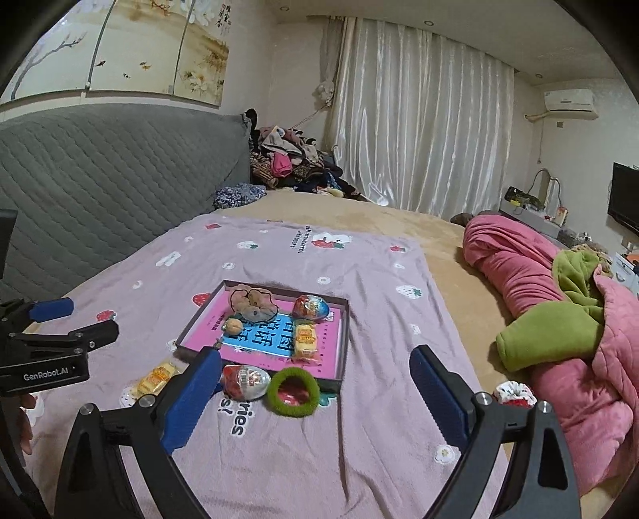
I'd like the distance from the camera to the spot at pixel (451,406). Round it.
3 in.
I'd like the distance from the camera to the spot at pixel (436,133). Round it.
84 in.
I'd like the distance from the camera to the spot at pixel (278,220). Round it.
43 in.
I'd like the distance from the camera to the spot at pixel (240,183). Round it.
61 in.
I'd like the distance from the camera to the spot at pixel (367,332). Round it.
20 in.
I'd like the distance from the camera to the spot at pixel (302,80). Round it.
84 in.
